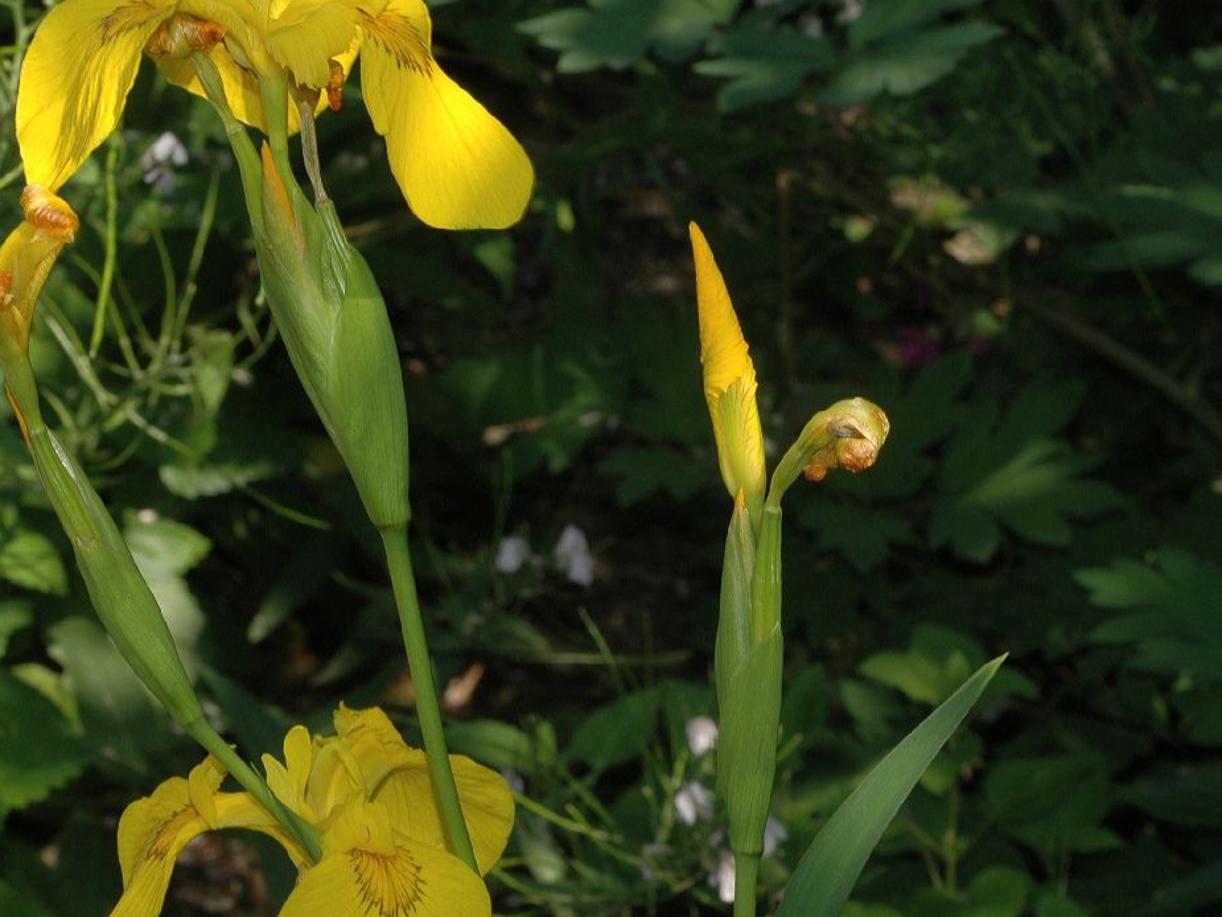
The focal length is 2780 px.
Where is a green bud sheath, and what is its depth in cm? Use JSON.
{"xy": [337, 341], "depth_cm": 43.9}
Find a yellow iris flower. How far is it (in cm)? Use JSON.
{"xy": [270, 40], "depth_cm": 44.6}
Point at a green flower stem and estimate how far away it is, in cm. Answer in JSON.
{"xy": [131, 599], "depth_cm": 44.3}
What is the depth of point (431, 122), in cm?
46.2
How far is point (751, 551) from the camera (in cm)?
44.8
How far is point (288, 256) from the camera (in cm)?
43.8
